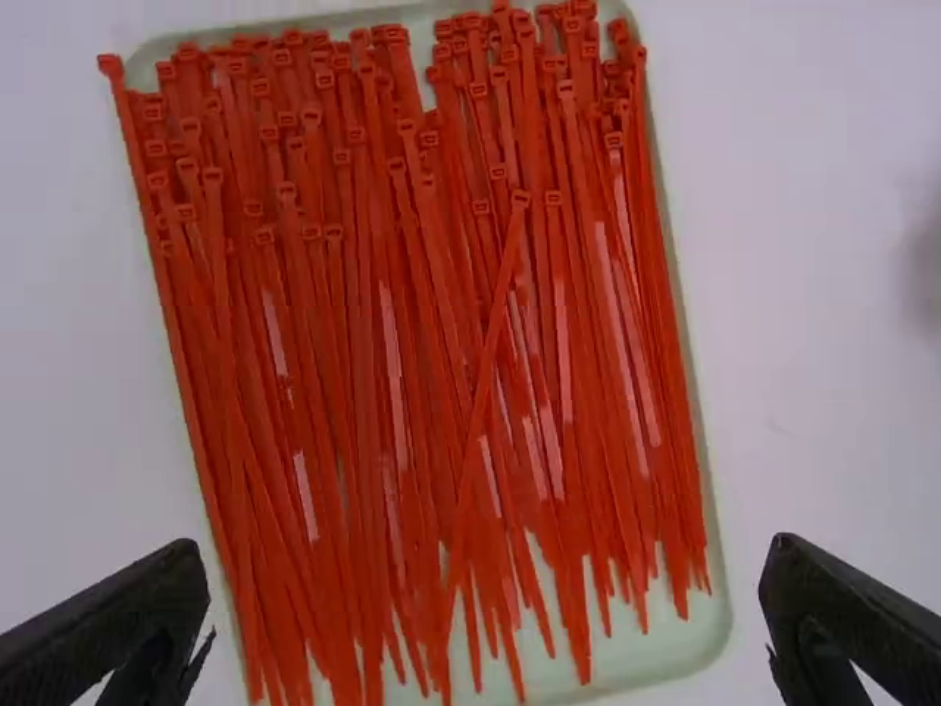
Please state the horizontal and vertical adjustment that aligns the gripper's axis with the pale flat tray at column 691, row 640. 11.8 centimetres right, 21.4 centimetres down
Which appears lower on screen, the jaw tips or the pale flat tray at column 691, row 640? The pale flat tray at column 691, row 640
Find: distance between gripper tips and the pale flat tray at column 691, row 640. Approximately 28.6 centimetres
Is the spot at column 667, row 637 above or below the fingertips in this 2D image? Below
